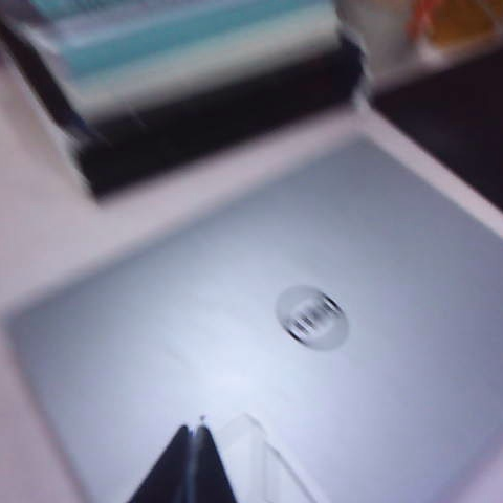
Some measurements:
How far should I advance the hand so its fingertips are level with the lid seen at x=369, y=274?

20.7 centimeters

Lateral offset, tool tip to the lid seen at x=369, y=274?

Right: 9.3 centimeters

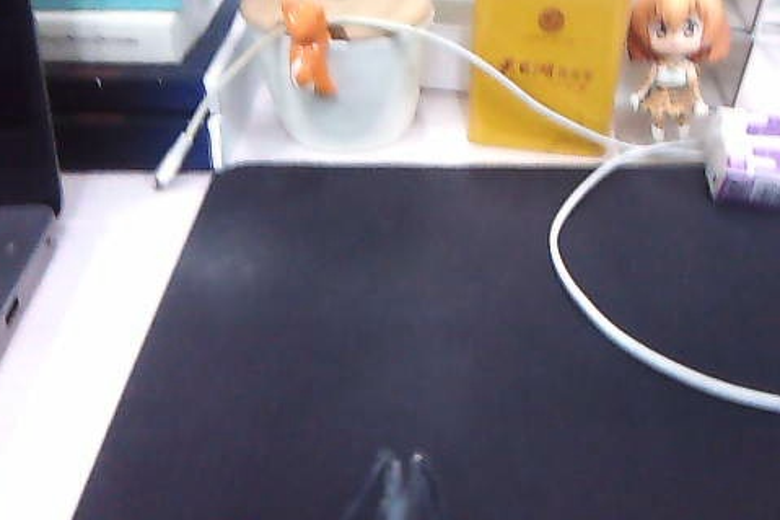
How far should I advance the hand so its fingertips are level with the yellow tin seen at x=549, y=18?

32.1 centimeters

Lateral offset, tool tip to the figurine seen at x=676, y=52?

Right: 11.4 centimeters

